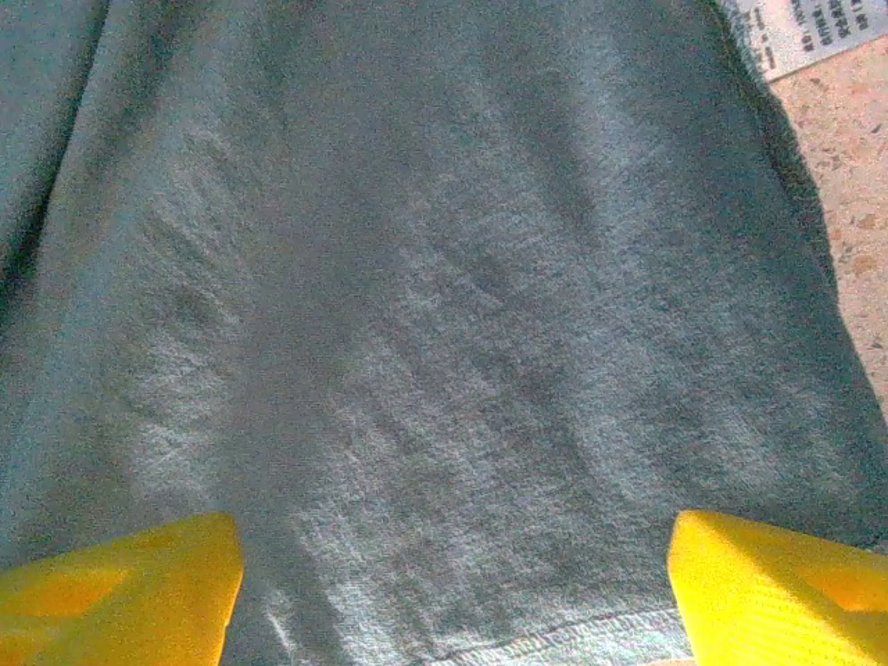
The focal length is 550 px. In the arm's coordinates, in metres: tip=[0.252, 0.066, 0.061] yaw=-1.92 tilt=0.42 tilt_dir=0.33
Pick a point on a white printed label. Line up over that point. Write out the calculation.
White printed label: pixel (819, 28)
Going straight down, the gripper lands at: (506, 445)
Gap right in the image ≈ 0.064 m
Gap up in the image ≈ 0.093 m
Image right, in the arm's axes = (cos(yaw), sin(yaw)) = (cos(-1.92), sin(-1.92)) = (-0.342, -0.940)
Image up, in the arm's axes = (-sin(yaw), cos(yaw)) = (0.940, -0.342)
Move = gap right × image right + gap up × image up = 0.064 × (-0.342, -0.940) + 0.093 × (0.940, -0.342) = (0.066, -0.092) m
Target = tip + move = (0.252, 0.066) + (0.066, -0.092) = (0.318, -0.026) m
Distance to move = √(0.066² + (-0.092)²) = 0.113 m
Lined up before the move (within 0.02 m)? 0.113 ≥ 0.02, so no
